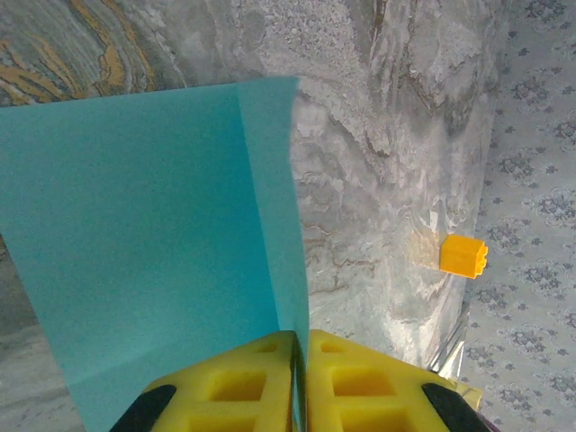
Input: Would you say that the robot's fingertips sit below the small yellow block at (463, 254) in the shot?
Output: yes
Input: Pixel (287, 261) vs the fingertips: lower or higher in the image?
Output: higher
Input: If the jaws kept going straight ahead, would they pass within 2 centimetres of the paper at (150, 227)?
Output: no
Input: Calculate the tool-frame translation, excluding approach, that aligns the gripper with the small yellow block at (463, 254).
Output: right: 18.1 centimetres, down: 12.9 centimetres
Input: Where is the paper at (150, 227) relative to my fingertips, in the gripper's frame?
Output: left: 4.3 centimetres, up: 2.4 centimetres, forward: 2.3 centimetres
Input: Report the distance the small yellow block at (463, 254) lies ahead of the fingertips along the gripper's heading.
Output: roughly 26.0 centimetres
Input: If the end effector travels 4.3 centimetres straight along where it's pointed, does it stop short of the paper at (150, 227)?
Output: no
